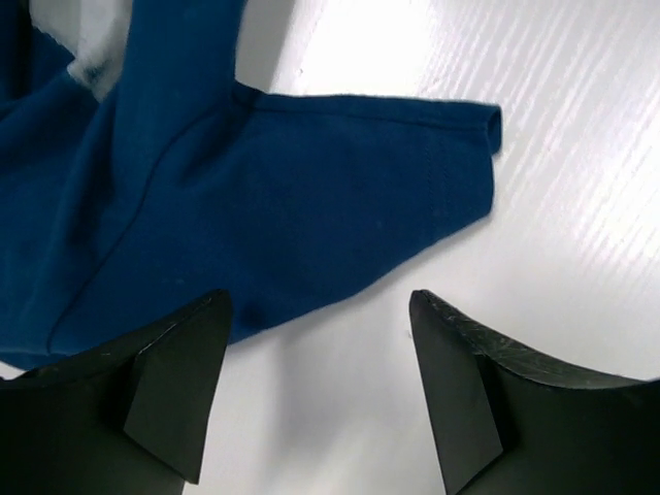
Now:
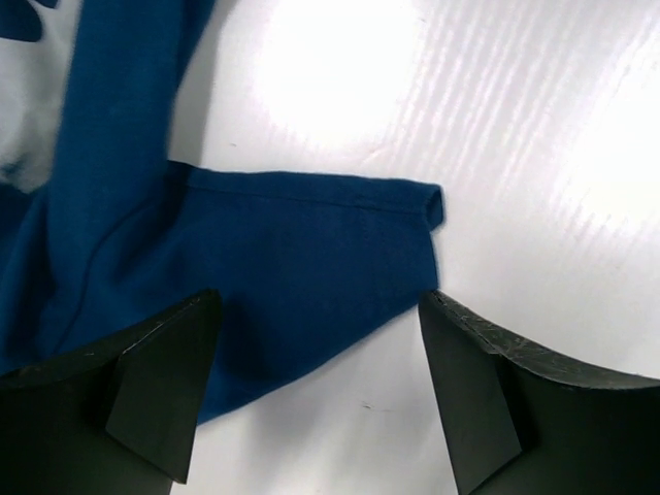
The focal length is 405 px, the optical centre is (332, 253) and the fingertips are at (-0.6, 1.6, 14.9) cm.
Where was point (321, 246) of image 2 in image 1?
[381, 164]
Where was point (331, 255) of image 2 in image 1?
[390, 172]
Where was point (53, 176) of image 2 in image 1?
[118, 84]
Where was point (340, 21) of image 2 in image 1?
out of view
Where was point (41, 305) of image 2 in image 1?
[101, 207]
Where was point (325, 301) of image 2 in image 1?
[378, 220]
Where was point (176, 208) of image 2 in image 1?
[244, 125]
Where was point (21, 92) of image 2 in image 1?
[112, 1]
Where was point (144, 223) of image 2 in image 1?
[214, 132]
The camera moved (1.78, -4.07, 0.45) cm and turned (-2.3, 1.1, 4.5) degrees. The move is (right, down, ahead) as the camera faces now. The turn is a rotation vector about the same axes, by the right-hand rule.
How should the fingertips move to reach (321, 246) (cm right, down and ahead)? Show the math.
Match in image 1: (381, 164)
Lens distortion: small
Corrected for the turn = (381, 164) rotated by (2.3, -1.1, -4.5) degrees = (366, 144)
Parallax in y = 144 - 246 = -102 px
Pixels from centre = 144 - 253 = -109 px
Depth = (focal length · move down - pixels from centre · move ahead) / parallax = (405 · (-4.07) - (-109) · 0.45) / (-102) = (-1648.35 - (-49.05)) / (-102) = -1599.3 / (-102) = 15.7 cm
Right of the camera = (x - centre x) · depth / focal length = (321 - 332) · 15.7 / 405 = -0.4 cm
Down from the camera = (y - centre y) · depth / focal length = (246 - 253) · 15.7 / 405 = -0.3 cm
Offset = (right, down, depth) - fingertips = (-0.4, -0.3, 15.7) - (-0.6, 1.6, 14.9) = (0.2, -1.9, 0.8) cm
If I closed now, would that point be between the fingertips? no
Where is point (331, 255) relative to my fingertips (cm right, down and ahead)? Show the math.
Match in image 1: (390, 172)
Lens distortion: small
Corrected for the turn = (390, 172) rotated by (2.3, -1.1, -4.5) degrees = (375, 151)
Parallax in y = 151 - 255 = -104 px
Pixels from centre = 151 - 253 = -102 px
Depth = (focal length · move down - pixels from centre · move ahead) / parallax = (405 · (-4.07) - (-102) · 0.45) / (-104) = (-1648.35 - (-45.9)) / (-104) = -1602.45 / (-104) = 15.4 cm
Right of the camera = (x - centre x) · depth / focal length = (331 - 332) · 15.4 / 405 = 0.0 cm
Down from the camera = (y - centre y) · depth / focal length = (255 - 253) · 15.4 / 405 = 0.1 cm
Offset = (right, down, depth) - fingertips = (0.0, 0.1, 15.4) - (-0.6, 1.6, 14.9) = (0.6, -1.5, 0.5) cm
If I closed now, would that point be between the fingertips? maybe
